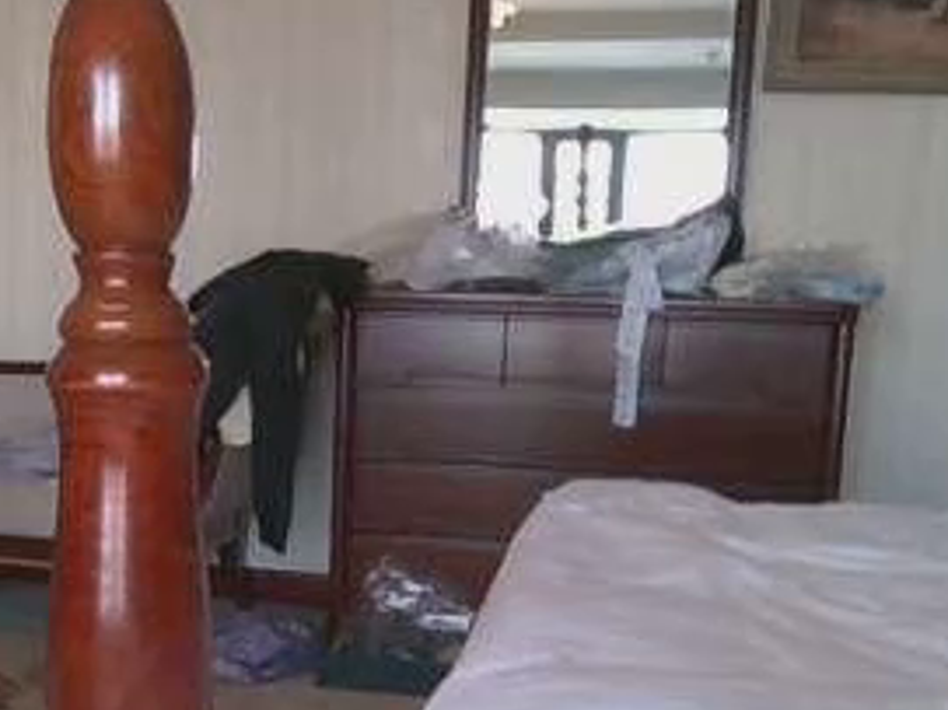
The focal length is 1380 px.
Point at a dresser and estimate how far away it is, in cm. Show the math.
Pixel: (477, 396)
Endpoints: (336, 450), (839, 463)
Size in the image = sqrt((839 - 336)^2 + (463 - 450)^2) = 503 px
Actual size ≈ 114.5 cm
Depth = focal length * actual size / size in the image = 1380 * 114.5 / 503 = 314.1 cm
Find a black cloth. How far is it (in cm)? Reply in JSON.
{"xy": [253, 309], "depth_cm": 299.4}
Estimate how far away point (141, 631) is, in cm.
76.4
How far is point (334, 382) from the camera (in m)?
3.43
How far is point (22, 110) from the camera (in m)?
3.87
